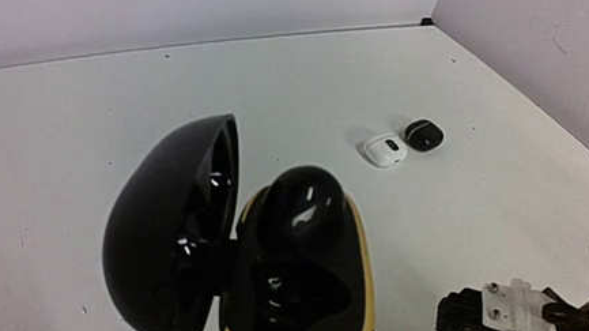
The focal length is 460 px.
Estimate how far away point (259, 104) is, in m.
0.594
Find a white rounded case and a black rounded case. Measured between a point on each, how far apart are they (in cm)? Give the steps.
White rounded case: pixel (384, 150), depth ≈ 54.8 cm
Black rounded case: pixel (423, 135), depth ≈ 59.7 cm
Gap across the image ≈ 6.4 cm
Depth gap = 59.7 - 54.8 = 4.9 cm
Straight-line distance = √(gap across the image² + depth gap²) = √(6.4² + 4.9²) = 8.1 cm
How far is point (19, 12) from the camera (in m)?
0.511
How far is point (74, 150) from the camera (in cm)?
44.8
